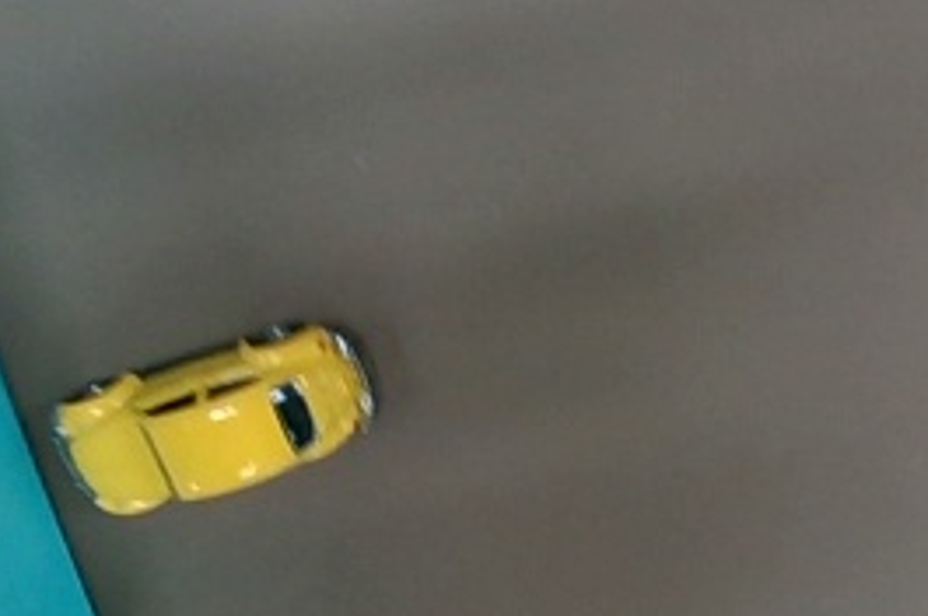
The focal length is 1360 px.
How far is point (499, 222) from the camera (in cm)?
48.3
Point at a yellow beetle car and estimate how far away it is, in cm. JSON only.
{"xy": [267, 404], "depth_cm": 46.4}
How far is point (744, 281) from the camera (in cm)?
49.9
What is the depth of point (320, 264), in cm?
48.3
